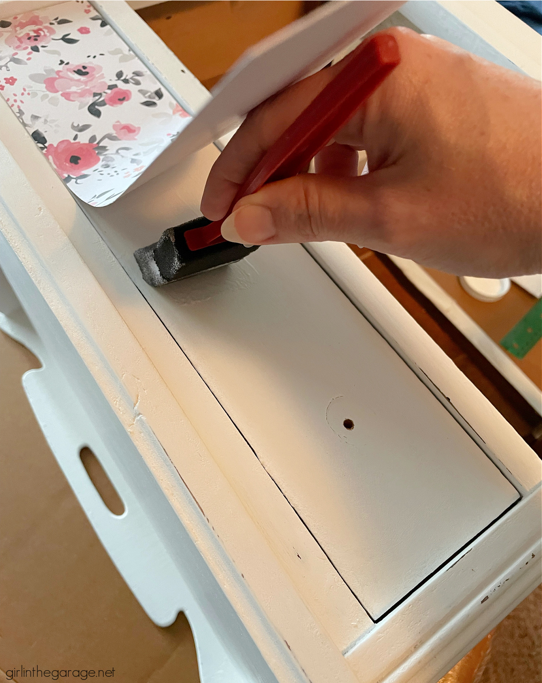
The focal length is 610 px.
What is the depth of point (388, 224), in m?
0.263
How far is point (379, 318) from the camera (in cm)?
33.4
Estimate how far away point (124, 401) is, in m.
0.283
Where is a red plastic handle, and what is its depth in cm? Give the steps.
Position in the image: (313, 126)
Edge pixels: (192, 250), (395, 40)
Apparent span = sqrt((395 - 192)^2 + (250 - 40)^2) = 292 px
True span: about 11.0 cm
Depth = focal length * true span / apparent span = 610 * 11.0 / 292 = 23.0 cm
